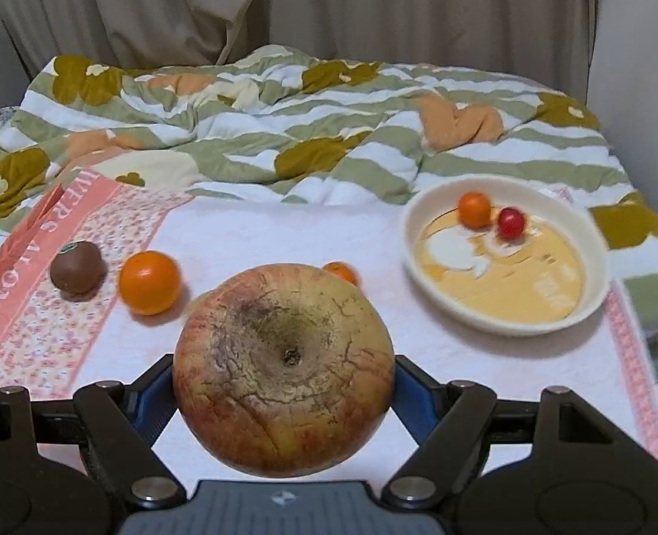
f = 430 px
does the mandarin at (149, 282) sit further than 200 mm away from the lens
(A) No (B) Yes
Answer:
B
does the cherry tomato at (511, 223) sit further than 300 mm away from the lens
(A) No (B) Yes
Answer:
B
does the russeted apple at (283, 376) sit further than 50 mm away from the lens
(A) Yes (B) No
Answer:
A
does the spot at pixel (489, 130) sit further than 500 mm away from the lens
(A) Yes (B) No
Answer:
A
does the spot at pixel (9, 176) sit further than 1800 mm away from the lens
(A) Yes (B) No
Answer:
B
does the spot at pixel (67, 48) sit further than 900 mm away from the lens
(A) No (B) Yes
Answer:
B
